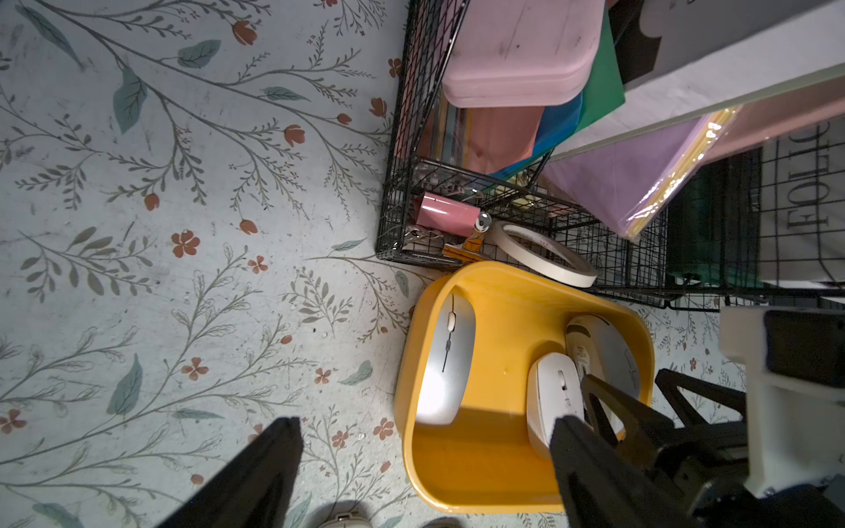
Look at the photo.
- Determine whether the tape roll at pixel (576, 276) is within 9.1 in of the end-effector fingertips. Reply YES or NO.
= YES.
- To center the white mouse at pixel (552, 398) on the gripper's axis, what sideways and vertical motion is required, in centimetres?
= 13 right, then 15 down
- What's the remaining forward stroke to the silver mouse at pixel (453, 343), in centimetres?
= 12
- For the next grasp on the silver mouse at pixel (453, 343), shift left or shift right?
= right
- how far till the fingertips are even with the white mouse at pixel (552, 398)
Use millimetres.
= 135
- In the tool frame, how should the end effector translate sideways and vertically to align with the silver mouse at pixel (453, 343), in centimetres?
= 3 right, then 8 down
